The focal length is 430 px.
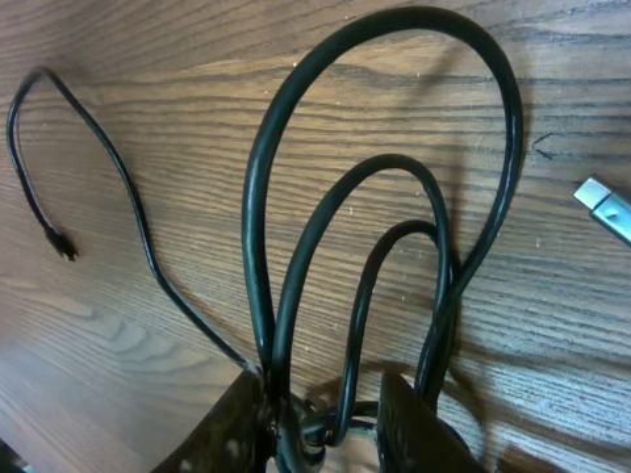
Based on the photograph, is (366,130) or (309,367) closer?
(366,130)

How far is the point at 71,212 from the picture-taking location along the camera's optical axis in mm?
320

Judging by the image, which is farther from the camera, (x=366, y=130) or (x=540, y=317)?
(x=366, y=130)

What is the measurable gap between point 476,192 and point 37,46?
1.010 feet

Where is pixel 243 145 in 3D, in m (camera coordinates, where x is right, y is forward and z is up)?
(-0.034, 0.204, 0.044)

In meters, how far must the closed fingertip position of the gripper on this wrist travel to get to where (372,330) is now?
0.09

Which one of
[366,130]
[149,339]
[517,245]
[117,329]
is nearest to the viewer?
[517,245]

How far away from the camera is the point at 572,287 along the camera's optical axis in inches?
5.31

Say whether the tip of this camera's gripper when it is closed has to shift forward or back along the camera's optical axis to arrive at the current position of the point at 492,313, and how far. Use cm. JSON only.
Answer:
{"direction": "forward", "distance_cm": 5.7}

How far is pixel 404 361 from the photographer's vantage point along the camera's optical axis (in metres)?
0.18

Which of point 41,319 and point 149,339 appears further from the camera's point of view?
point 41,319

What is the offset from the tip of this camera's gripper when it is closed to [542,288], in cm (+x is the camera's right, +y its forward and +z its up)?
(7.3, 4.5, 1.7)

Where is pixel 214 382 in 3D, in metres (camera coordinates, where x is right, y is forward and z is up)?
(-0.061, 0.264, -0.090)

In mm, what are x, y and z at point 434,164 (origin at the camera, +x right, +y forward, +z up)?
(43, 152, 26)

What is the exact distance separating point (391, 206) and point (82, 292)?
0.920 feet

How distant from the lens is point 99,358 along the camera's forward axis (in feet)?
1.15

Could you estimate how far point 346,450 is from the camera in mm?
212

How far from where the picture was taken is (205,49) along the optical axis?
205 mm

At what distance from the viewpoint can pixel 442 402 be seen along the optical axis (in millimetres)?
173

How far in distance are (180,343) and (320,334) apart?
116 mm

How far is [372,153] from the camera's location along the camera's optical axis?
0.544 feet

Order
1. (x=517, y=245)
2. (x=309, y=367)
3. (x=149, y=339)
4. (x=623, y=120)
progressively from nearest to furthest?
(x=623, y=120) < (x=517, y=245) < (x=309, y=367) < (x=149, y=339)

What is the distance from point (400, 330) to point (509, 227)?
0.206 feet

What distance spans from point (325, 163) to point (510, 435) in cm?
12.9

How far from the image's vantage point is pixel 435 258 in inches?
6.31

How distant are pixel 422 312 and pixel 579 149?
3.17 inches

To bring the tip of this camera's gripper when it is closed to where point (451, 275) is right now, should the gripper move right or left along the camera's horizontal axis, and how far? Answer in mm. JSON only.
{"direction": "right", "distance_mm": 46}
